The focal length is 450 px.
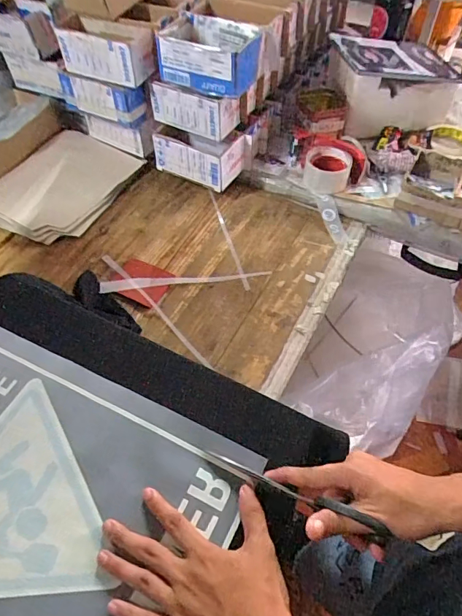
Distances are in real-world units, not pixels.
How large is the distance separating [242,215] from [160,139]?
21.0 centimetres

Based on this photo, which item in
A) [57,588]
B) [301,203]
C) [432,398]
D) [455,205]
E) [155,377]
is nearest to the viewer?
[57,588]

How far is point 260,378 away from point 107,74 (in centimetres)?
60.0

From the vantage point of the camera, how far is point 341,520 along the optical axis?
0.37m

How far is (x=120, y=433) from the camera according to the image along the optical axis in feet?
1.55

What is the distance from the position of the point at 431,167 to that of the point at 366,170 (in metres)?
0.12

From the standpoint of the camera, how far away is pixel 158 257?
794mm

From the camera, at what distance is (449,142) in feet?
3.11

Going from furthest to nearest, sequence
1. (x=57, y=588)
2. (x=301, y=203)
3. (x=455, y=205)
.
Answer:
(x=301, y=203), (x=455, y=205), (x=57, y=588)

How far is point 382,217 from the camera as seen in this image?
824 millimetres

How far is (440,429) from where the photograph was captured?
1.31m

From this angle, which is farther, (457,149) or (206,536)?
(457,149)

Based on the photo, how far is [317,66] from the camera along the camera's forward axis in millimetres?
1013

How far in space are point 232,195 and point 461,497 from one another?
26.13 inches

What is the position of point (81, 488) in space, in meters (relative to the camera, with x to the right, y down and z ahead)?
(-0.149, 0.179, 0.443)

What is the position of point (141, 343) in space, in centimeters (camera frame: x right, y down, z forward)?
(-11.0, 4.3, 54.5)

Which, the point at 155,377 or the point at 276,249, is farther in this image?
the point at 276,249

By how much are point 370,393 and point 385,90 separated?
594 mm

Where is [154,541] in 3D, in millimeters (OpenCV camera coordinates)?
(-70, 213, 406)

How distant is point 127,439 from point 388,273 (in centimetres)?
78.8

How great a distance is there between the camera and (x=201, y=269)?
2.572 feet

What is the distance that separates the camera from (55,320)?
56.2cm

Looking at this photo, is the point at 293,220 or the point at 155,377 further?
the point at 293,220
